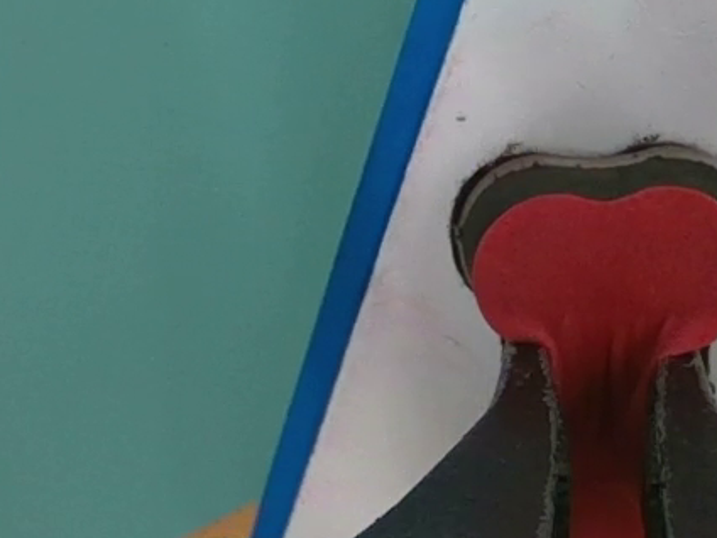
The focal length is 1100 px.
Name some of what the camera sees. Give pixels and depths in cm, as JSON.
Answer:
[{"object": "red eraser", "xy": [614, 264], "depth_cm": 12.3}]

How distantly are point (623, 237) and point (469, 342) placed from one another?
42 mm

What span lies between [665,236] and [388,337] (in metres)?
0.052

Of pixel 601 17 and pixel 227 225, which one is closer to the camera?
pixel 601 17

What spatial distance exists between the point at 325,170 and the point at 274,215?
0.015 meters

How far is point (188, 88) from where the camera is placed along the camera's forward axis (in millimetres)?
269

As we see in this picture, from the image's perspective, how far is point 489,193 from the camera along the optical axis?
13.2cm

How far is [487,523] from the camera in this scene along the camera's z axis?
0.088 meters

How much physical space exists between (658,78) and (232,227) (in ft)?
0.479

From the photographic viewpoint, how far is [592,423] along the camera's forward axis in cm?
12.6

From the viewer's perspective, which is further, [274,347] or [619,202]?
[274,347]

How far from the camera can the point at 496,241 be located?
125 mm

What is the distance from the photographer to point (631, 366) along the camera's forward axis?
12.4 centimetres

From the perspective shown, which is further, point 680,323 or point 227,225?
point 227,225

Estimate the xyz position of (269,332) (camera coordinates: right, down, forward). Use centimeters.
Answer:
(-1.8, 1.4, 25.8)

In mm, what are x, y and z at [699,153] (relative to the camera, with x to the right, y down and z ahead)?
(42, -14, 131)

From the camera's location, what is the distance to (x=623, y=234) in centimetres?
12.2

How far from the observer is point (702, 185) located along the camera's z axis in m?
0.123
